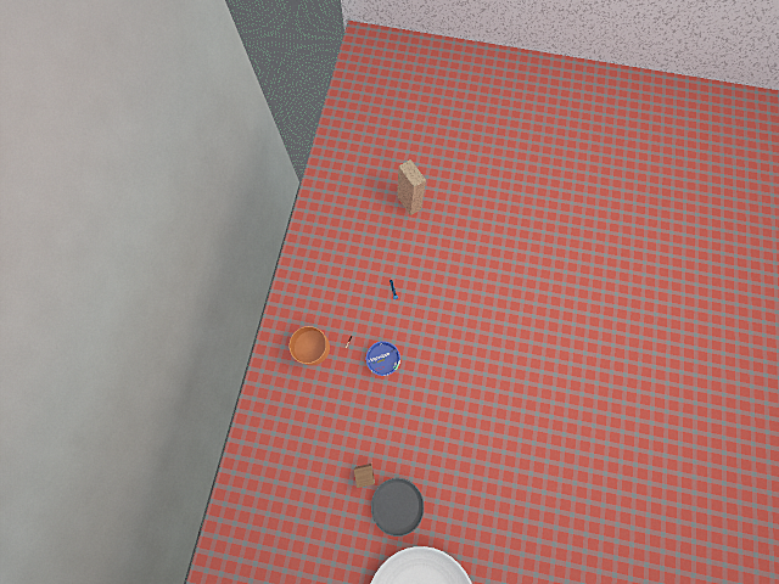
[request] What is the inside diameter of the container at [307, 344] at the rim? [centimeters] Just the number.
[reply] 5.8
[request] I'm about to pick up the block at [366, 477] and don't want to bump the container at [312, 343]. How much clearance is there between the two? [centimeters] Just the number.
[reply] 17.4
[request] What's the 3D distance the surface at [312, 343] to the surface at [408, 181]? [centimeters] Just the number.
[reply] 31.4
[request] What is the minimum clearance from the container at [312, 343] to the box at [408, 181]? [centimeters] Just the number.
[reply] 26.9
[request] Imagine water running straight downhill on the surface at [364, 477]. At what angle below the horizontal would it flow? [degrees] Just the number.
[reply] 0
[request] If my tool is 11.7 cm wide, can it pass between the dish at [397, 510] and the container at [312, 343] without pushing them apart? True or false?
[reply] true
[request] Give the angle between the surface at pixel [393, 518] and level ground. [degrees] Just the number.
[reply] 0
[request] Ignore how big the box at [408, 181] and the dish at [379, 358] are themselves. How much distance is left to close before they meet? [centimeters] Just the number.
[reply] 24.1
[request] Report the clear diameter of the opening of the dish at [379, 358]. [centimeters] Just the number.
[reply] 5.2
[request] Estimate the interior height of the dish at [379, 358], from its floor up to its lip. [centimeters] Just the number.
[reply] 1.3
